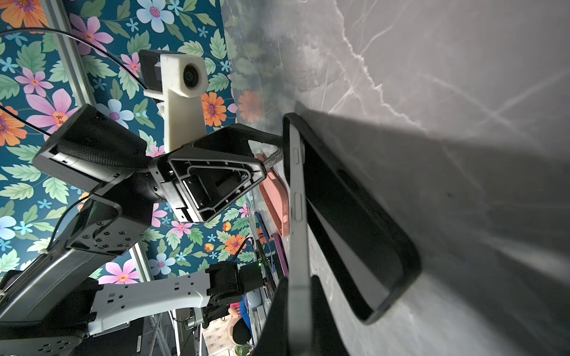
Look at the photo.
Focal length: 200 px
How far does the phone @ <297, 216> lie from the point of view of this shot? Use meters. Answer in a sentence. The camera sees the phone @ <297, 216> at a depth of 0.092 meters.
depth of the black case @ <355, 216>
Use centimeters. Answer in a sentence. Along the camera's viewing axis, the black case @ <355, 216> is 11.5 centimeters out.
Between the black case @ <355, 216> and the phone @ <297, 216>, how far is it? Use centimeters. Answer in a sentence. The Euclidean distance from the phone @ <297, 216> to the black case @ <355, 216> measures 4.1 centimeters.
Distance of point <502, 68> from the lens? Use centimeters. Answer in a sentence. Point <502, 68> is at a depth of 5.3 centimeters.
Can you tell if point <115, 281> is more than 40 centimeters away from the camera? Yep.
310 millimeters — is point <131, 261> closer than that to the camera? Nope.
